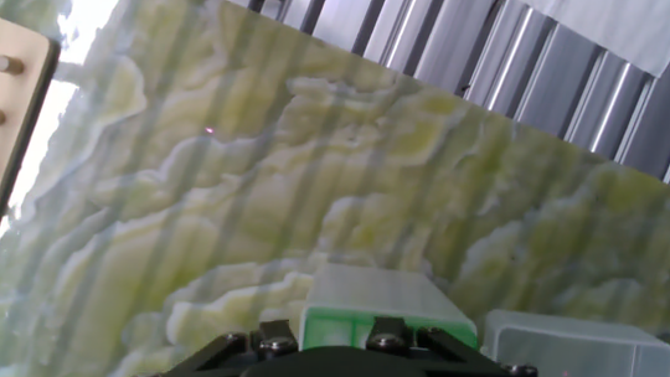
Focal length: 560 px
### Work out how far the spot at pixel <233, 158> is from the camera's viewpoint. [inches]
15.8 in, roughly.

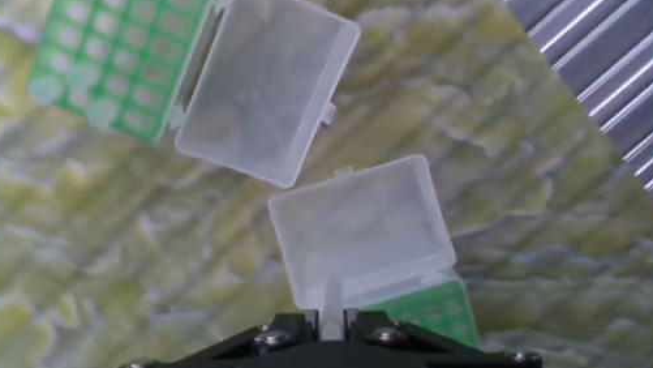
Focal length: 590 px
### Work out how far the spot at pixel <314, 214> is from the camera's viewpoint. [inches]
22.0 in, roughly.

